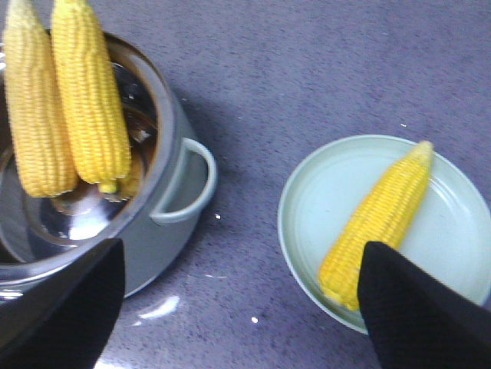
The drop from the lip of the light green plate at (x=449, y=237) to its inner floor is 2.0 cm.
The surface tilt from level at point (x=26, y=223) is 41 deg.
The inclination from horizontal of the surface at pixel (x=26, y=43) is 36 deg.
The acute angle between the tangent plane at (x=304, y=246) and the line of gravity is 62 deg.
